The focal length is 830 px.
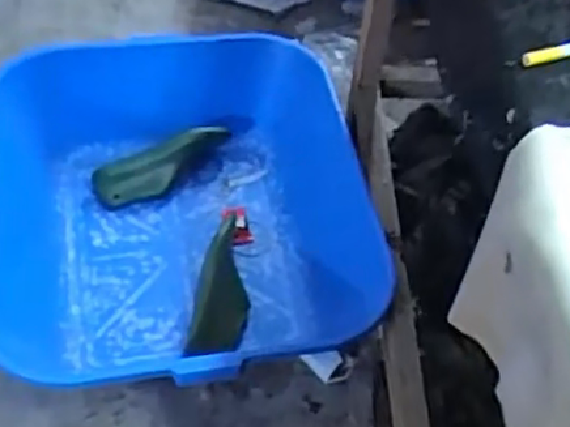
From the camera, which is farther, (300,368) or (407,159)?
(407,159)

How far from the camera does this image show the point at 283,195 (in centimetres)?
135.8

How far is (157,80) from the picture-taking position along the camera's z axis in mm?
1401

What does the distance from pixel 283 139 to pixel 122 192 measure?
302mm

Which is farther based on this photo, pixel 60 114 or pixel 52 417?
pixel 60 114

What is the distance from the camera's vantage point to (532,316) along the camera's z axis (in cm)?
45.9

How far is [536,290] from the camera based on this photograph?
1.493 ft

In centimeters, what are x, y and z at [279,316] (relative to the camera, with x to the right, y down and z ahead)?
(-0.8, 15.2, 123.1)

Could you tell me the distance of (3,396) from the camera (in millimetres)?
1134

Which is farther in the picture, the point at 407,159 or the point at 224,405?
the point at 407,159

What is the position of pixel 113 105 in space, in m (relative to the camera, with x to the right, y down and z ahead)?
(-0.283, -0.179, 1.393)

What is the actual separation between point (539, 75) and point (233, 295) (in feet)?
2.459

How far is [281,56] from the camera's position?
1.397 m

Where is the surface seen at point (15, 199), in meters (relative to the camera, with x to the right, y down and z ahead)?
(-0.400, -0.021, 1.262)

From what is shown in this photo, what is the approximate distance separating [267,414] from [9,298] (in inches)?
15.46

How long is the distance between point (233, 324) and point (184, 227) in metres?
0.225

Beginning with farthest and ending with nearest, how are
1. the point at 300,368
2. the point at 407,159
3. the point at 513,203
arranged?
the point at 407,159
the point at 300,368
the point at 513,203

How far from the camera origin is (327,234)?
4.291ft

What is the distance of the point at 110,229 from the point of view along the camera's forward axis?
130.4 cm

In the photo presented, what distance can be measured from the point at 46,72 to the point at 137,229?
28.1 cm

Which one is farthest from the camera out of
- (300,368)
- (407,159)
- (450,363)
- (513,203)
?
(407,159)

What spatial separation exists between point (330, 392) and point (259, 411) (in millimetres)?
102

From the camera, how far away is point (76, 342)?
118.7 cm
